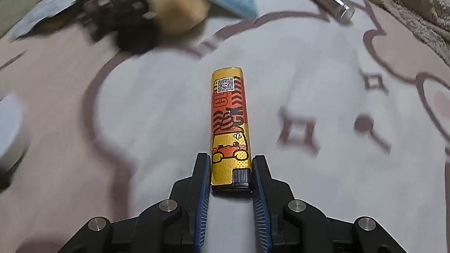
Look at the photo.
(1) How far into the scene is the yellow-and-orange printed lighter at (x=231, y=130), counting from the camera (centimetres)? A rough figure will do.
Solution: The depth is 12 centimetres.
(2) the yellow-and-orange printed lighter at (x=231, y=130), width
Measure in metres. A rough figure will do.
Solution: I'd say 0.02 metres.
